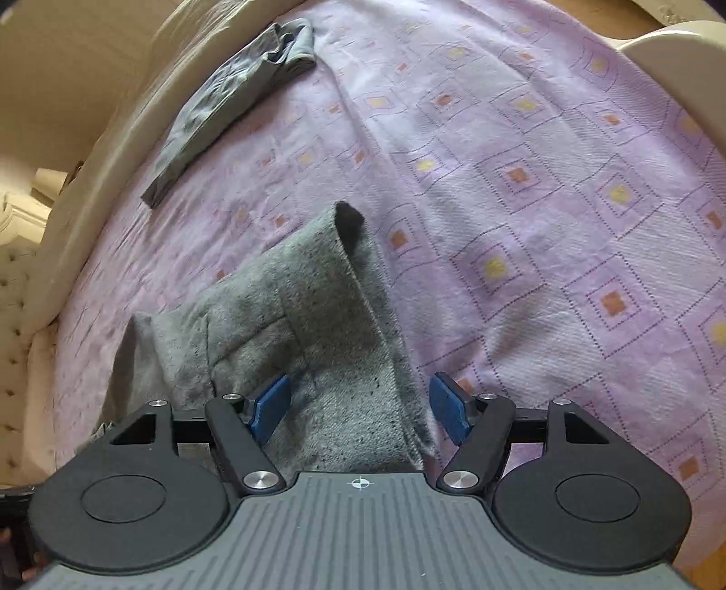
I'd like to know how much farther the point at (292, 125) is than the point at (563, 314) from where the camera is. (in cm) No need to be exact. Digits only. 16
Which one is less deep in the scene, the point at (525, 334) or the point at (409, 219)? point at (525, 334)
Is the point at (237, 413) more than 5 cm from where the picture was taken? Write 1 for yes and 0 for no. 1
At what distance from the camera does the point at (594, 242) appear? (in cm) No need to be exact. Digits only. 13
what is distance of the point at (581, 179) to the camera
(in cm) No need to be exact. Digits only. 14
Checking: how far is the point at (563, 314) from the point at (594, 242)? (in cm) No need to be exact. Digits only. 4
